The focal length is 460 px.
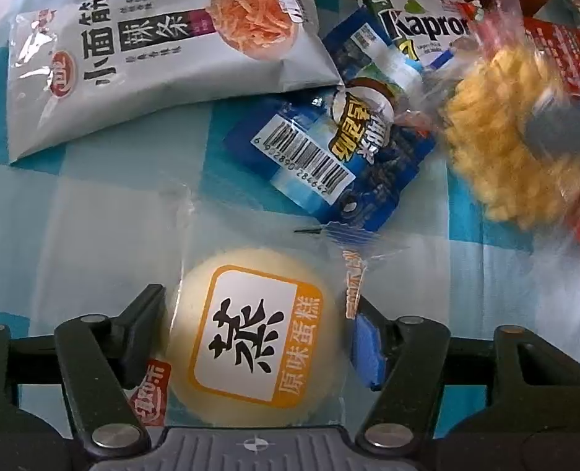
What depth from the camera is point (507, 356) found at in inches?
3.37

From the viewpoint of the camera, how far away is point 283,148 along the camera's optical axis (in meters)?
0.171

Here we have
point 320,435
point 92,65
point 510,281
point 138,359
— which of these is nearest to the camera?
point 320,435

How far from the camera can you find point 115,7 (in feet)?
0.525

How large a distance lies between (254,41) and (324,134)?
0.147 feet

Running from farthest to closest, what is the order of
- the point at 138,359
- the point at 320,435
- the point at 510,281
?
the point at 510,281, the point at 138,359, the point at 320,435

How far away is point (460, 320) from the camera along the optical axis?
187 millimetres

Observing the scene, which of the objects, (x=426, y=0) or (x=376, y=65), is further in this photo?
(x=426, y=0)

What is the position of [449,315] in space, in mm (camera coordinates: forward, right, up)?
(186, 67, -35)

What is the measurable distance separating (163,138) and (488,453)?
0.513 ft

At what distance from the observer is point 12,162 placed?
15.3 centimetres

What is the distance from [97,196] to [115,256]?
2.4cm

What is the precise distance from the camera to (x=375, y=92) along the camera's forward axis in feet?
0.596

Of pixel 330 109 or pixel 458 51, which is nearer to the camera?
pixel 330 109

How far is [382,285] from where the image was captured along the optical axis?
0.593 ft

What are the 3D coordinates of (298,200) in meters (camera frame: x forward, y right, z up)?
(0.171, 0.003, 0.013)

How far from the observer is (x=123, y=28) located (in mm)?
160

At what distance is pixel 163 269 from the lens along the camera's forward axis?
16.1 centimetres

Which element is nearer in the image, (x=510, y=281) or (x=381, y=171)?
(x=381, y=171)

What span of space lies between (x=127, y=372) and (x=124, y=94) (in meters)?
0.104

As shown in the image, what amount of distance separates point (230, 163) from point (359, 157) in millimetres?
50

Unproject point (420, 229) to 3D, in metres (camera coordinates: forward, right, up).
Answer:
(0.192, 0.056, 0.002)

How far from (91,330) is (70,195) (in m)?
0.079
